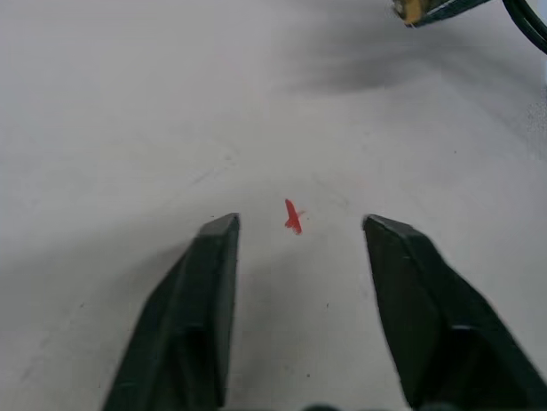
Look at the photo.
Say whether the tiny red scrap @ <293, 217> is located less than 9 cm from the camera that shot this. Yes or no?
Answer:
No
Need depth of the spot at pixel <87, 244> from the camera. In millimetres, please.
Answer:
106 mm
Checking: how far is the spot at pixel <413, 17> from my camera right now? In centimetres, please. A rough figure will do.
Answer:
15 cm
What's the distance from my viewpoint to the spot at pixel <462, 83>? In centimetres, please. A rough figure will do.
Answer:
26 cm
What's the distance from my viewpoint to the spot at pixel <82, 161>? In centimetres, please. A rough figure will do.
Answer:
12 cm
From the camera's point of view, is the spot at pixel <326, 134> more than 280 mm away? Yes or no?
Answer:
No
